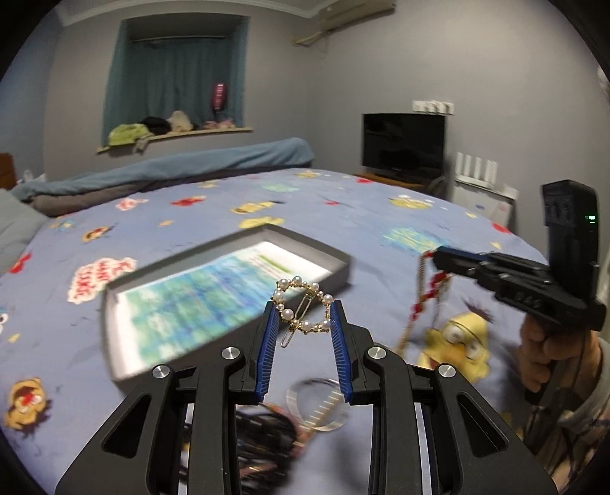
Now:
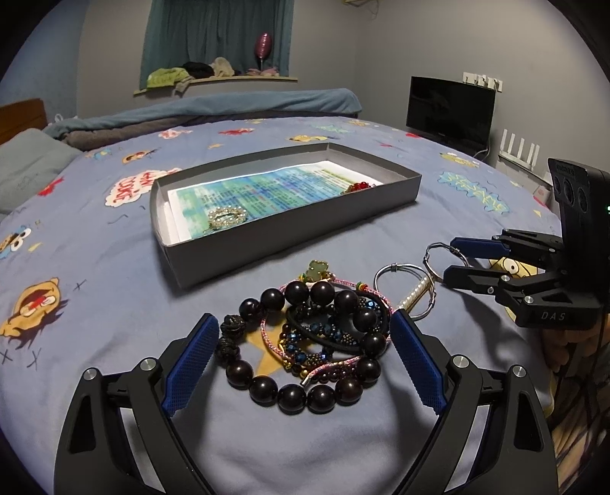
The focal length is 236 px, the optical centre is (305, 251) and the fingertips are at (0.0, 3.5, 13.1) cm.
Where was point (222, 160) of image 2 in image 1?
[165, 258]
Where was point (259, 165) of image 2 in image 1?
[199, 258]
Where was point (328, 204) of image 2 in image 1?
[253, 320]
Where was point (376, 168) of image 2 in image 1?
[311, 250]
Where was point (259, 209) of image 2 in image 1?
[194, 317]
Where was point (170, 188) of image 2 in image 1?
[119, 291]
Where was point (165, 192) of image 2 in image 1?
[115, 295]
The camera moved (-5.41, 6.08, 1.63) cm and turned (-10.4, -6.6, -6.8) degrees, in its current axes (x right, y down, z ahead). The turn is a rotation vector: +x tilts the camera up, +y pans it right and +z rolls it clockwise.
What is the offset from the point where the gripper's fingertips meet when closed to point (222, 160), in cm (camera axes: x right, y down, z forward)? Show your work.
In image 1: (165, 258)
Lens distortion: too large to triangulate
Estimated depth ≈ 29.2 cm
Right of the camera ≈ -11.4 cm
Down from the camera ≈ -12.6 cm
Offset = (right, down, depth) - fingertips = (-11.4, -12.6, 29.2) - (0.0, 3.5, 13.1) = (-11.4, -16.1, 16.1) cm
Between the fingers? no
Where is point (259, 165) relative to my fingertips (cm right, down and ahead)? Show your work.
In image 1: (199, 258)
Lens distortion: too large to triangulate
Estimated depth ≈ 32.7 cm
Right of the camera ≈ -6.8 cm
Down from the camera ≈ -12.8 cm
Offset = (right, down, depth) - fingertips = (-6.8, -12.8, 32.7) - (0.0, 3.5, 13.1) = (-6.8, -16.3, 19.6) cm
Between the fingers? no
